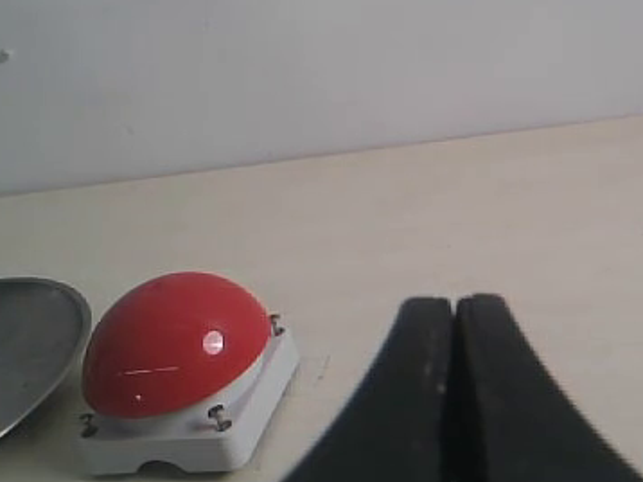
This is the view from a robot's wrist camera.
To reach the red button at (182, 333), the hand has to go left.
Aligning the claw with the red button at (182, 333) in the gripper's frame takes 0.121 meters left and 0.166 meters down.
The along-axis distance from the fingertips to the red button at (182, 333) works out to 0.253 meters.
